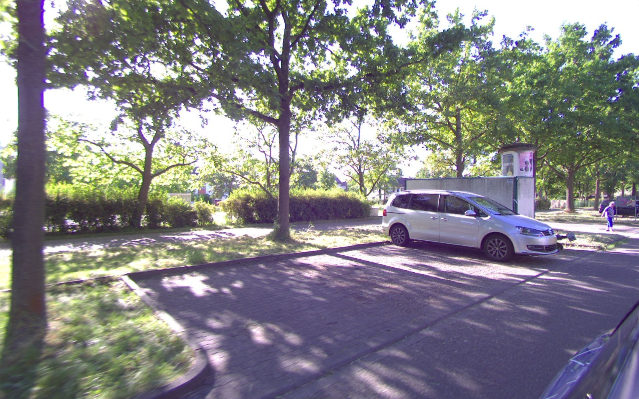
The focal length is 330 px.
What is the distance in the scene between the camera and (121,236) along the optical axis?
41.4 feet

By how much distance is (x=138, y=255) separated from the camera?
26.0 ft

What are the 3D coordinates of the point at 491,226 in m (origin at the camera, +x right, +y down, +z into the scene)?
(4.39, 0.75, 8.23)

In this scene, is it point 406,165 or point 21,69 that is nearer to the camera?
point 21,69

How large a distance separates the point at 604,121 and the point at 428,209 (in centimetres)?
1891

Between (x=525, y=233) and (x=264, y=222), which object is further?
(x=264, y=222)

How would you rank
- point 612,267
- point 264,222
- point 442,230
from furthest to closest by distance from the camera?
point 264,222, point 442,230, point 612,267

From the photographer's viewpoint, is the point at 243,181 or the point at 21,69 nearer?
the point at 21,69

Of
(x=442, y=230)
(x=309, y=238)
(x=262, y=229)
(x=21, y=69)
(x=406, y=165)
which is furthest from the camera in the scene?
(x=406, y=165)

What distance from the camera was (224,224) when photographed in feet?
57.7

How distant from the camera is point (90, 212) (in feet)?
44.9

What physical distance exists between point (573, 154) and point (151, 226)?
3320cm

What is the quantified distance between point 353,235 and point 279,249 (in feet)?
11.7

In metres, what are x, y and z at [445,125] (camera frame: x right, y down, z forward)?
(7.91, -4.10, 20.03)

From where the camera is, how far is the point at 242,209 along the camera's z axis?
60.1 feet

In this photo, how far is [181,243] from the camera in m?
10.2

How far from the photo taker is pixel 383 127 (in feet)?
61.3

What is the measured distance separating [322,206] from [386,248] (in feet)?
39.5

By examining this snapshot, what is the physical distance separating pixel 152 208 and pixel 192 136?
13.0ft

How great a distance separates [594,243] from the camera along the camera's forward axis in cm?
1056

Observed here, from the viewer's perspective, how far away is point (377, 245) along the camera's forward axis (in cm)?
1010

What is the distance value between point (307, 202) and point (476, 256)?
1317cm

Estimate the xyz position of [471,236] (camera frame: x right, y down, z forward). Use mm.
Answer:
(4076, 1035, 8598)
